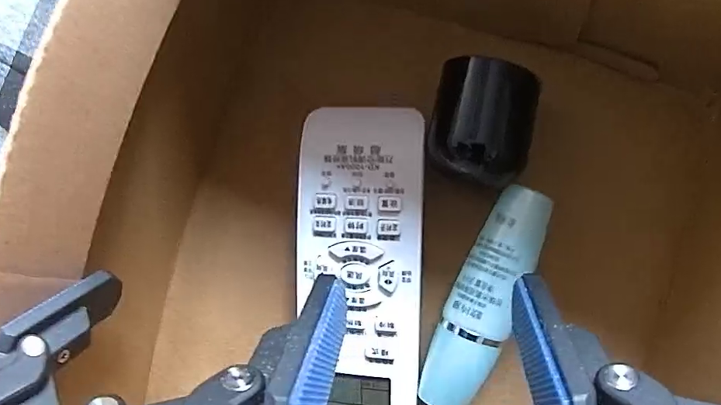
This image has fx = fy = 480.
Input: With the photo rotated by one half turn, is the white remote to the right or left of the black cylinder near (483, 122)?
Output: right
Input: With col = int(2 * x / width), which index would the light blue tube get, column 1 or column 0?
Output: column 1
Input: If we keep only the pixel columns to the left of the light blue tube's center, is the white remote's center kept?
Output: yes
Input: If y coordinates were measured upward from the bottom edge of the photo, which of the white remote or the black cylinder near (483, 122) would have the smaller y?
Output: the white remote
Input: Cropping away the upper part of the picture bit by bit, which of the white remote or the black cylinder near (483, 122) is the last to remain?
Output: the white remote
